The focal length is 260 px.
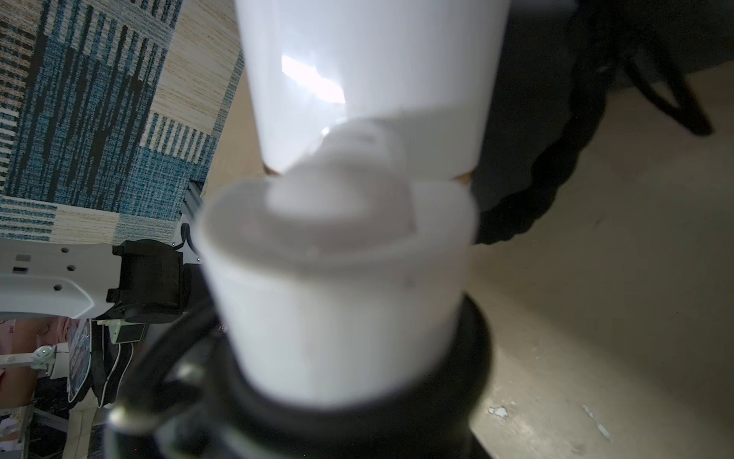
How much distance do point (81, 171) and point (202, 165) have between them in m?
0.198

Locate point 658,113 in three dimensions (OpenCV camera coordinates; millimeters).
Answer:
(167, -60, 145)

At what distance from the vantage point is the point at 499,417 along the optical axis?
0.172 meters

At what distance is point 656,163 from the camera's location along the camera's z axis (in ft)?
0.469

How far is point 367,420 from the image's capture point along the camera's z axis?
0.173 feet

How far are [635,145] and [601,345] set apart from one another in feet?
0.359

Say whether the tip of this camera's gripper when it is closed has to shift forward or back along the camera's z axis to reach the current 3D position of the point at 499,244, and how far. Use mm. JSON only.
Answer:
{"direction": "forward", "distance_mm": 91}

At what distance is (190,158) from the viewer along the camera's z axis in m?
0.587

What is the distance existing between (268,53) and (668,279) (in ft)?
0.681

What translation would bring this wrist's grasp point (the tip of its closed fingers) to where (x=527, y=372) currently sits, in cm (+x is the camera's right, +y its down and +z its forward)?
(10.6, 3.7, 7.1)

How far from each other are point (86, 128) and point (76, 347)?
1.793 feet

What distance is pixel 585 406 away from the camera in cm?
14.8

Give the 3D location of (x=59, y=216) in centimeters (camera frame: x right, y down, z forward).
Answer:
(-57.9, -1.9, 48.9)

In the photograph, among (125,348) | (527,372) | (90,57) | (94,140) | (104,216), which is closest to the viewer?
(527,372)

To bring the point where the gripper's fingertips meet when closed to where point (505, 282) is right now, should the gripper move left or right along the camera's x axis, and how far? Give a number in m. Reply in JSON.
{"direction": "right", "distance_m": 0.099}

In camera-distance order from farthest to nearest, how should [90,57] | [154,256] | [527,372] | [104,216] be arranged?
[104,216], [90,57], [154,256], [527,372]

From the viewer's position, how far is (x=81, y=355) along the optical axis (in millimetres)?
620

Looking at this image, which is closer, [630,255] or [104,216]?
[630,255]

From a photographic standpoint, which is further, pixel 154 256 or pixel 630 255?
pixel 154 256

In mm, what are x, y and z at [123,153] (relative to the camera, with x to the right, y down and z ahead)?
(-474, -135, 509)

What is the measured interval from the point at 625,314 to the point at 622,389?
3.7 cm

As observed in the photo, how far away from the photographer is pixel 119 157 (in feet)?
1.666

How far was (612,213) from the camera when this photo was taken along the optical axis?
0.151m

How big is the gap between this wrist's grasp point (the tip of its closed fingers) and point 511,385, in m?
0.132

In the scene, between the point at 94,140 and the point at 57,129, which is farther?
the point at 94,140

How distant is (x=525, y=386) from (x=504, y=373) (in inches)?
0.49

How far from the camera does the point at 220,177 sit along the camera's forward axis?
0.506m
